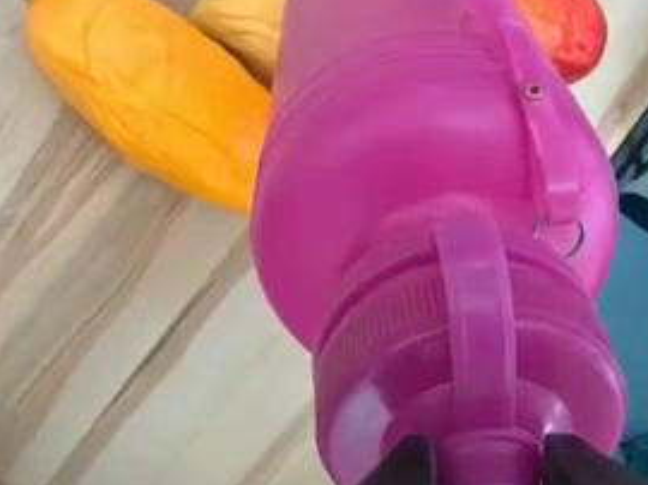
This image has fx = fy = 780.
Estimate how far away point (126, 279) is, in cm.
31.8
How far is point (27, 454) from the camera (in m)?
0.315
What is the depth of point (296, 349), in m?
0.368
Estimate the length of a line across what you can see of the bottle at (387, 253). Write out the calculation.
Actual size ≈ 6.7 cm
Edges: (265, 293), (613, 181)
Apparent size = sqrt((613 - 265)^2 + (293 - 181)^2) = 366 px
